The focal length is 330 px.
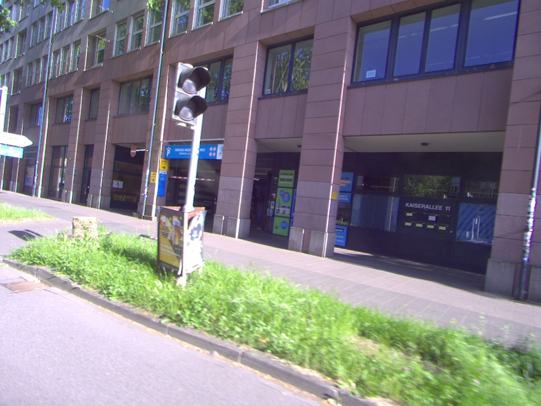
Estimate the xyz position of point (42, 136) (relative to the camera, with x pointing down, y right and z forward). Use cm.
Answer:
(-480, -1725, 2578)

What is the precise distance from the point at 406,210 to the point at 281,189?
18.4 ft

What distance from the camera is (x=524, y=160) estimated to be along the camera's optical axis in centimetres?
740

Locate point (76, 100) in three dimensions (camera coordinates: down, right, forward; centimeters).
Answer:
(-646, -1270, 2238)

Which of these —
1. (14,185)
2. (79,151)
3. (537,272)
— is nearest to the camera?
(537,272)

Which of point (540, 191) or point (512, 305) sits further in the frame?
point (540, 191)

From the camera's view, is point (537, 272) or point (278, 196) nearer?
point (537, 272)

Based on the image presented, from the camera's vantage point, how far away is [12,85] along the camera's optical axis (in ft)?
103

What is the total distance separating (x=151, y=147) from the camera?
1647 centimetres

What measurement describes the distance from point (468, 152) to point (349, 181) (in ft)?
13.8

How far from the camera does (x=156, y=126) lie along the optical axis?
16437 mm

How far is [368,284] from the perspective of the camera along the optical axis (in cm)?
721

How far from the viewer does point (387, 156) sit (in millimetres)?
12344

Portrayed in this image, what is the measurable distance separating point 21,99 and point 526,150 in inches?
1412

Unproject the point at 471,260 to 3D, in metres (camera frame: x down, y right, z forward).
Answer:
(1.75, 6.39, 10.41)

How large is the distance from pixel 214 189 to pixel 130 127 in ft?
18.6

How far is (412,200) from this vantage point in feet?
38.3

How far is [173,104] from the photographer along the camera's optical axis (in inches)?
180

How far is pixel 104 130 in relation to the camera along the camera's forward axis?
1981 cm

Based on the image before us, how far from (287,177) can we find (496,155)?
7932 millimetres

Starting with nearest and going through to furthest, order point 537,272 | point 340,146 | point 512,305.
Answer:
1. point 512,305
2. point 537,272
3. point 340,146

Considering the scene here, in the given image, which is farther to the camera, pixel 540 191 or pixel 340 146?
pixel 340 146

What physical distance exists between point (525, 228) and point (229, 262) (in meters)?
6.77
